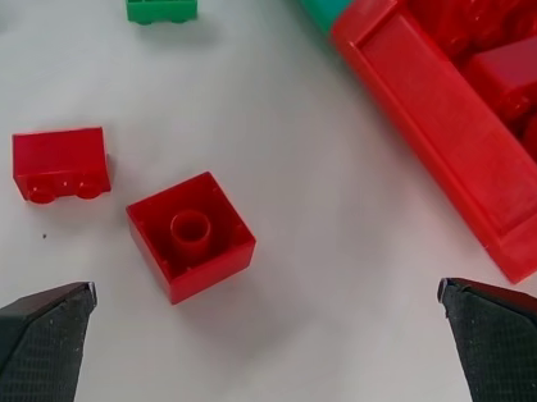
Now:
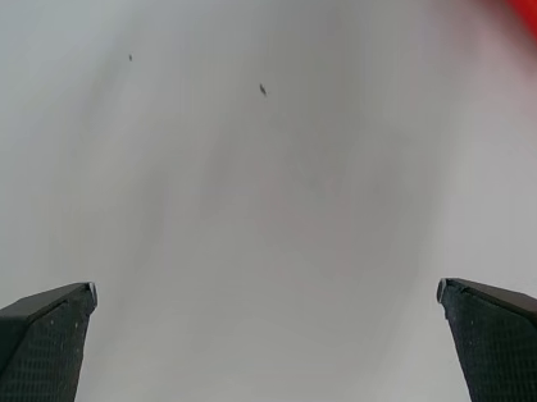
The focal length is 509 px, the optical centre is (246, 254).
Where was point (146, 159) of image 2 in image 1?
hidden
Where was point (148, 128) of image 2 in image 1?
hidden
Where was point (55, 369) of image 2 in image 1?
on the gripper
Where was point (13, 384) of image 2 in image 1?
on the gripper
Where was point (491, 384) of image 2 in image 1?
on the gripper
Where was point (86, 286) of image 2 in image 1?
on the gripper
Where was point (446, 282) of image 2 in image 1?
on the gripper
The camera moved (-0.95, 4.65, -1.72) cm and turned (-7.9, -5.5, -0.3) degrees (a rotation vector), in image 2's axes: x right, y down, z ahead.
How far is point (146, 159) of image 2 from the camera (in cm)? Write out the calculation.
Match in image 1: hidden, so can't triangulate
Estimated depth ~ 19.5 cm
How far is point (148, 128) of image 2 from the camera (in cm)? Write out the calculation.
Match in image 1: hidden, so can't triangulate
Estimated depth ~ 19.8 cm
